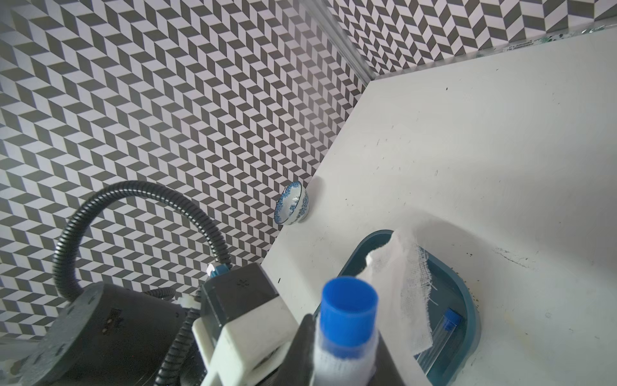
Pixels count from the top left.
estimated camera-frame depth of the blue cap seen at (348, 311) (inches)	2
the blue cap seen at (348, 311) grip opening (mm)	16
